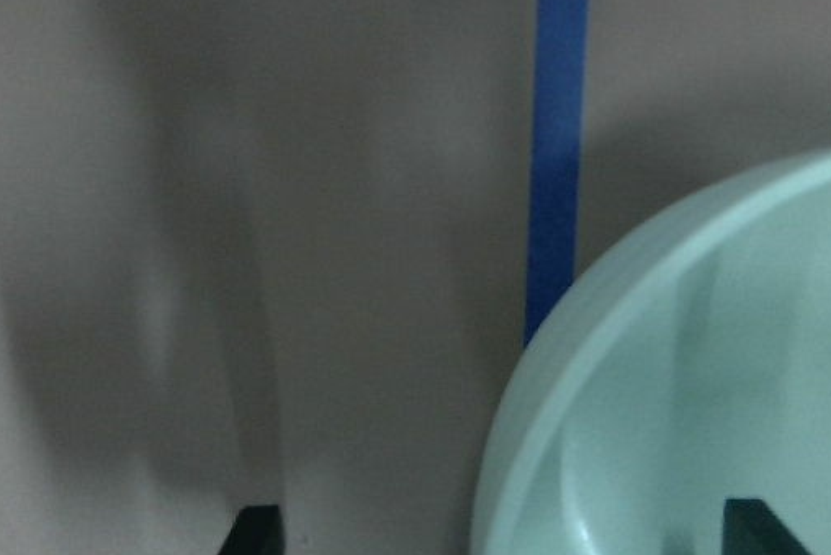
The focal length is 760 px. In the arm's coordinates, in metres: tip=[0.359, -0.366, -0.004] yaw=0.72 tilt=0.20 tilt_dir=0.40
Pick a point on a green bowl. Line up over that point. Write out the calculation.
Green bowl: pixel (759, 346)
Where the gripper would land: (498, 522)
Offset right in the picture ≈ 0.056 m
Offset up in the picture ≈ 0.036 m
Picture right, in the arm's axes = (cos(yaw), sin(yaw)) = (cos(0.72), sin(0.72)) = (0.752, 0.659)
Picture up, in the arm's axes = (-sin(yaw), cos(yaw)) = (-0.659, 0.752)
Move = offset right * picture right + offset up * picture up = 0.056 * (0.752, 0.659) + 0.036 * (-0.659, 0.752) = (0.018, 0.064) m
New position = tip + move = (0.359, -0.366) + (0.018, 0.064) = (0.377, -0.302) m
Length of the move = sqrt(0.018^2 + 0.064^2) = 0.066 m
Lined up already (within 0.02 m)? 0.066 >= 0.02, so no
